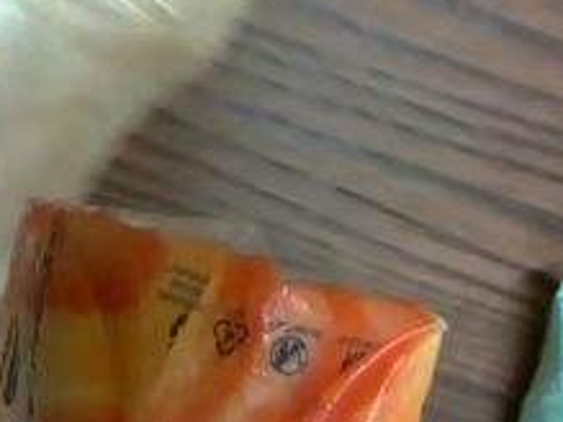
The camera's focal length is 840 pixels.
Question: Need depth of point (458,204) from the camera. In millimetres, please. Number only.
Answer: 168

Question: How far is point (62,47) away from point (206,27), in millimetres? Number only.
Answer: 26

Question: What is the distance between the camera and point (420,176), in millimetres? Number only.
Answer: 167

